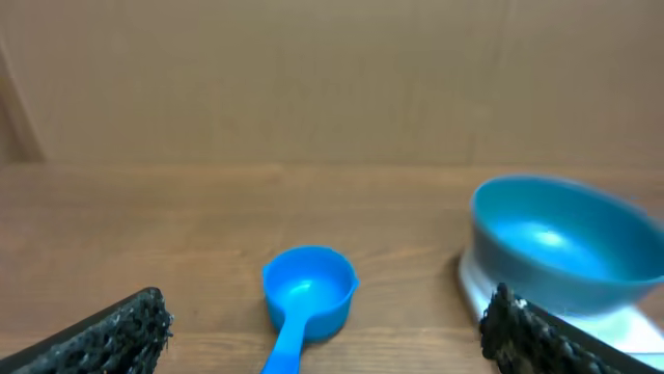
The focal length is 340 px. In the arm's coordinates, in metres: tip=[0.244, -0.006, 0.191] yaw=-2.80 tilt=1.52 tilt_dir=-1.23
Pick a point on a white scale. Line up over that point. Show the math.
White scale: at (624, 327)
Spot straight below the gripper: below the picture
Offset right in the picture ≈ 0.276 m
Offset up in the picture ≈ 0.142 m
Picture right, in the arm's axes = (cos(yaw), sin(yaw)) = (cos(-2.80), sin(-2.80)) = (-0.942, -0.335)
Picture up, in the arm's axes = (-sin(yaw), cos(yaw)) = (0.335, -0.942)
Move = offset right × picture right + offset up × picture up = 0.276 × (-0.942, -0.335) + 0.142 × (0.335, -0.942) = (-0.212, -0.226) m
Goal = tip + move = (0.244, -0.006) + (-0.212, -0.226) = (0.032, -0.232) m
Distance to move = √((-0.212)² + (-0.226)²) = 0.310 m
Already lined up (within 0.02 m)? 0.310 ≥ 0.02, so no
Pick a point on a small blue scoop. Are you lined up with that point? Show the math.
Small blue scoop: at (309, 279)
Spot straight below the gripper: below the picture
Offset right in the picture ≈ -0.018 m
Offset up in the picture ≈ 0.201 m
Picture right, in the arm's axes = (cos(yaw), sin(yaw)) = (cos(-2.80), sin(-2.80)) = (-0.942, -0.335)
Picture up, in the arm's axes = (-sin(yaw), cos(yaw)) = (0.335, -0.942)
Move = offset right × picture right + offset up × picture up = -0.018 × (-0.942, -0.335) + 0.201 × (0.335, -0.942) = (0.084, -0.183) m
Goal = tip + move = (0.244, -0.006) + (0.084, -0.183) = (0.328, -0.189) m
Distance to move = √(0.084² + (-0.183)²) = 0.201 m
Lined up (within 0.02 m)? 0.201 ≥ 0.02, so no
